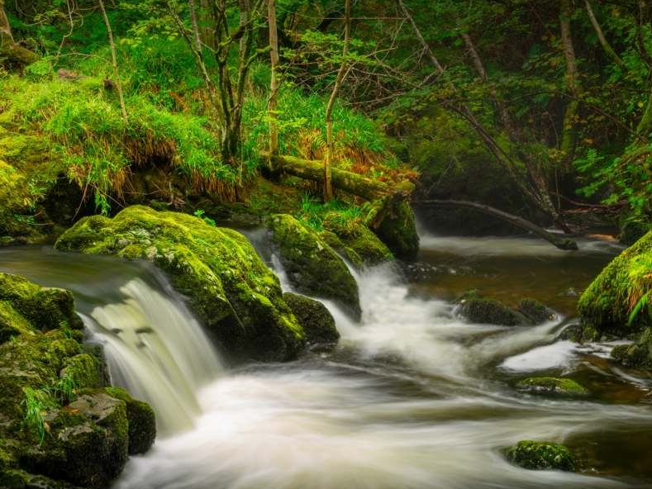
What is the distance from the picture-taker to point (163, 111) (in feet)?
36.9

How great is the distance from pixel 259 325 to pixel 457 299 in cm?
378

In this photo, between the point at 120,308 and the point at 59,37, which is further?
the point at 59,37

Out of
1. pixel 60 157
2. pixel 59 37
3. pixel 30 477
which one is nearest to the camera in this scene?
pixel 30 477

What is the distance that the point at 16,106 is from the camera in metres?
10.7

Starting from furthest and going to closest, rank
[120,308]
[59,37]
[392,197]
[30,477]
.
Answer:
[59,37] > [392,197] > [120,308] > [30,477]

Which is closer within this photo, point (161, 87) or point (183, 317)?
point (183, 317)

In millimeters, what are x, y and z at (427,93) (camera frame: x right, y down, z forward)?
(1709, -2511, 11373)

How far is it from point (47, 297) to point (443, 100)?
8442mm

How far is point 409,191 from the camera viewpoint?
1201cm

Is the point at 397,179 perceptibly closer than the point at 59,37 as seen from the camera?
Yes

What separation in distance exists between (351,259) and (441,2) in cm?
483

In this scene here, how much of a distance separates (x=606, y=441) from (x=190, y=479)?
9.93ft

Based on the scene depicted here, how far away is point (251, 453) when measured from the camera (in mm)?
5029

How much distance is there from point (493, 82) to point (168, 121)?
5627mm

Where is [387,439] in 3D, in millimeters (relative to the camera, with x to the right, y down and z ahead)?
(498, 1565, 5349)

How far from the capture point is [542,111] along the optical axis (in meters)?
15.8

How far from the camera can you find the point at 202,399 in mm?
6190

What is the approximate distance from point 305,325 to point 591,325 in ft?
10.8

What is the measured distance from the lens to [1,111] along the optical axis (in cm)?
1106

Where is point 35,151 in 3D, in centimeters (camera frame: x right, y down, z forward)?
(-406, -129, 982)

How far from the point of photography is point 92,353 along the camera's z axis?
16.6ft

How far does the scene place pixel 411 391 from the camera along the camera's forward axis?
6676 millimetres
